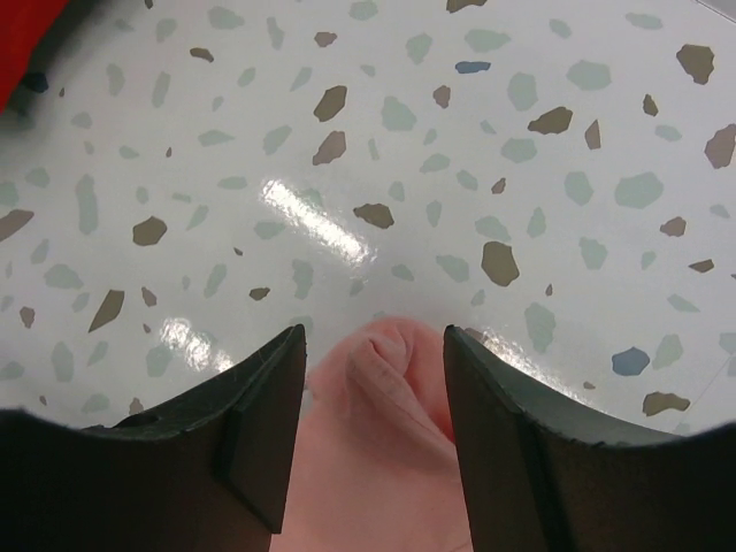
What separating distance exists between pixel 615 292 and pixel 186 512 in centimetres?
19.3

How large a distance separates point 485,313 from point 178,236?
0.507 ft

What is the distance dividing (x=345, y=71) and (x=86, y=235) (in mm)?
156

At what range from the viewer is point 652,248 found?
0.653 feet

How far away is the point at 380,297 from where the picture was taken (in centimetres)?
21.2

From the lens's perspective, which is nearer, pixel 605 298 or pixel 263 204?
pixel 605 298

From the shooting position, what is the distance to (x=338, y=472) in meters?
0.196

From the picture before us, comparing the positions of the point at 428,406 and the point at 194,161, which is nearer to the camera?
the point at 428,406

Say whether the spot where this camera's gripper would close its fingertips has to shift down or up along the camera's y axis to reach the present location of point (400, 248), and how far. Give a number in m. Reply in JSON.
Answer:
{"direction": "up", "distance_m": 0.034}

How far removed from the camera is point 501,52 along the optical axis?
0.699 feet

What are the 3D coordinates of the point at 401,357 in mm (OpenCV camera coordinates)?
(11, 32, 196)

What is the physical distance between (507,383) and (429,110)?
15.8 cm

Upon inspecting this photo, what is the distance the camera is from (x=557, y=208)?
0.205m

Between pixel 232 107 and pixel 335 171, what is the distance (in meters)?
0.064

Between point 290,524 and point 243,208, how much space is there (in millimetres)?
147

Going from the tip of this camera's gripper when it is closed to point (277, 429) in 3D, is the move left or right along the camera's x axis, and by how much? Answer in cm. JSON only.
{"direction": "left", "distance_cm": 2.2}

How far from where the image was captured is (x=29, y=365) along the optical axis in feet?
0.755

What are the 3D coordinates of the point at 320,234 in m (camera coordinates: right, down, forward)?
(-0.027, -0.023, 0.217)

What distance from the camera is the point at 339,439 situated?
197 mm

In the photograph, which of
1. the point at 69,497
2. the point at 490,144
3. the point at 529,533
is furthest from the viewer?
the point at 490,144

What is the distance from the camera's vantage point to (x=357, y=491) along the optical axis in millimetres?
194

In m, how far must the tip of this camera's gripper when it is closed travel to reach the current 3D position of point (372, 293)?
0.064

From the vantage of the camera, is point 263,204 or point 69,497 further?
point 263,204

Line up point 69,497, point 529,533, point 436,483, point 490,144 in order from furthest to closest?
point 490,144 > point 436,483 > point 529,533 > point 69,497

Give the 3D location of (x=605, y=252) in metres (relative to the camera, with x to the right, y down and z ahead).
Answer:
(0.102, -0.014, 0.201)

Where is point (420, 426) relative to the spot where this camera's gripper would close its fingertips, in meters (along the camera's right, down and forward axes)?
(0.019, 0.042, 0.039)

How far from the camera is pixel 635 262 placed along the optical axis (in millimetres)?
199
